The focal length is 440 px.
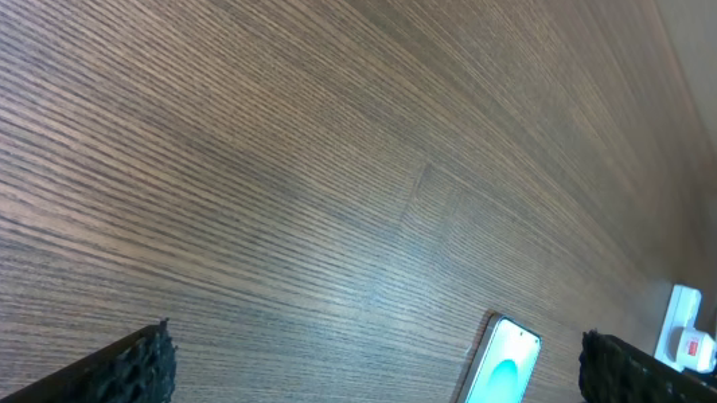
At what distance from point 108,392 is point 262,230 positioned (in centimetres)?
11.6

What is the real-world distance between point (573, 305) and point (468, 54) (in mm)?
257

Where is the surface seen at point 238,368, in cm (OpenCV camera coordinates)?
(-5.1, 7.2, 19.1)

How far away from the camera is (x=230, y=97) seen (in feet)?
0.575

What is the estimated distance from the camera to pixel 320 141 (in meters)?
0.202

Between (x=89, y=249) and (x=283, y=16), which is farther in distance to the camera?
(x=283, y=16)

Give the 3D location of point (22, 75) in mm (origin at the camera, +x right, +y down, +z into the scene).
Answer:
(-101, -38, 137)

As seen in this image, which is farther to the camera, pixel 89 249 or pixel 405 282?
pixel 405 282

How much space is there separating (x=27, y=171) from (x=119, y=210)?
0.091 feet

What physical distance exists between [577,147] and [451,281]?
0.175 meters

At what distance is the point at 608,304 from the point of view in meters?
0.433

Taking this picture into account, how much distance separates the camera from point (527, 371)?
32.7 cm

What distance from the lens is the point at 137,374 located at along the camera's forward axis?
3.33 inches

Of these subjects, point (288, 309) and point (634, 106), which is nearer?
point (288, 309)

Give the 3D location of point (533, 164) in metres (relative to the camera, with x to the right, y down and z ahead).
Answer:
(0.129, -0.027, 0.312)

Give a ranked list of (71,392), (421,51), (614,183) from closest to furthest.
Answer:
(71,392)
(421,51)
(614,183)

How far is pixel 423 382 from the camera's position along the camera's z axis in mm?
266

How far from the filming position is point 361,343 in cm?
23.2

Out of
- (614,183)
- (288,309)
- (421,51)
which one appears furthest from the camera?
(614,183)

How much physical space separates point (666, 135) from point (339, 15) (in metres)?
0.455

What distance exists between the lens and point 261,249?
0.191 metres

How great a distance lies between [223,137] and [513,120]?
19.8 centimetres

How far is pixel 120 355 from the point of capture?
0.080 meters
